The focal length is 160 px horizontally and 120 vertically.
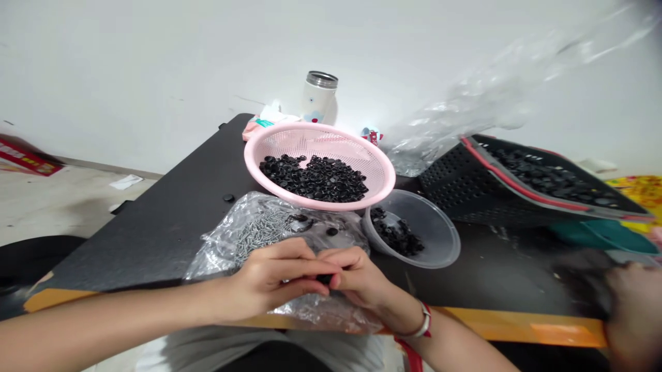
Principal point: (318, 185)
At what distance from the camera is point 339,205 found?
0.241 metres

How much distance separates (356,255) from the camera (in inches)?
7.57

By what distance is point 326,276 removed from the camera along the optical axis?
16.0 cm

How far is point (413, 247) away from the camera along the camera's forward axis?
0.308 meters

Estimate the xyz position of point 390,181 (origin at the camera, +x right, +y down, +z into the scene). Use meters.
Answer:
(0.137, -0.009, 0.310)

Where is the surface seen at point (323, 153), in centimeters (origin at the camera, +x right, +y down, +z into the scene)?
(1.2, -11.3, 44.3)

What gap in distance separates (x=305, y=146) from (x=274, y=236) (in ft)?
1.070

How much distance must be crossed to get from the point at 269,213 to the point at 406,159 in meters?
0.470

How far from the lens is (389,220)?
0.355 meters

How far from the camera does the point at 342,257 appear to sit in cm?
18.5

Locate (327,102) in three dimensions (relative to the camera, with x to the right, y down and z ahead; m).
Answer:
(0.021, -0.265, 0.391)

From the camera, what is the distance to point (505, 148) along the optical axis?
1.359 feet

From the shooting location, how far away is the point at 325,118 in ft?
1.475

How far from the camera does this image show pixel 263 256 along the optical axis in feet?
0.513

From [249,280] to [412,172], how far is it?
0.516m

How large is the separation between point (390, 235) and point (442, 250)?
8.3 centimetres

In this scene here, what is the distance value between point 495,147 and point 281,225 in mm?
573

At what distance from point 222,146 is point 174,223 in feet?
0.778
